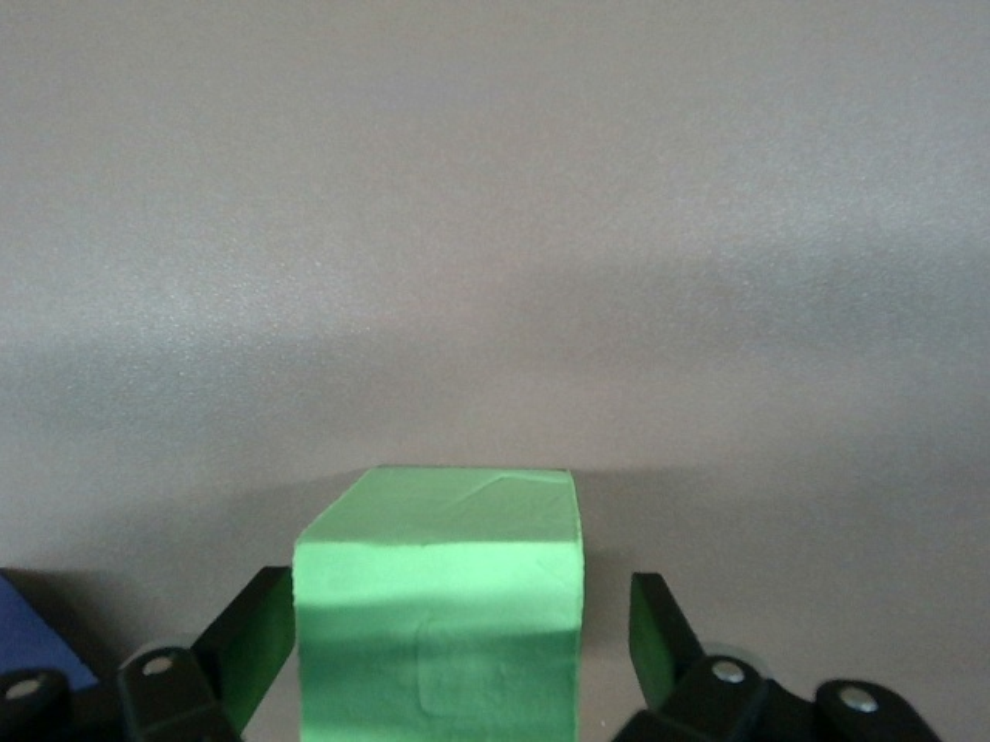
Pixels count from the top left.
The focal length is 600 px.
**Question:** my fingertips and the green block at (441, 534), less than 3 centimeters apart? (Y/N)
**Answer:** N.

